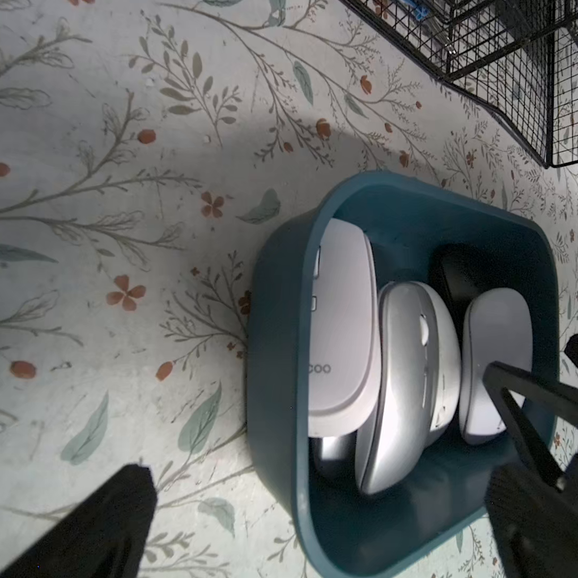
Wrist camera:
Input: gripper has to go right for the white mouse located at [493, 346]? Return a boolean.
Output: True
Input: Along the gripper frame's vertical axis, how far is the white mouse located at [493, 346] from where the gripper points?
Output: 60 millimeters down
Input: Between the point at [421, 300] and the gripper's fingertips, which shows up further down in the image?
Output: The gripper's fingertips
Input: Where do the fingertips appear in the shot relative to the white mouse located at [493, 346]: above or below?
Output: Below
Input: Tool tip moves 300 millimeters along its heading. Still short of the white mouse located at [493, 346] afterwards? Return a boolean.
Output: False
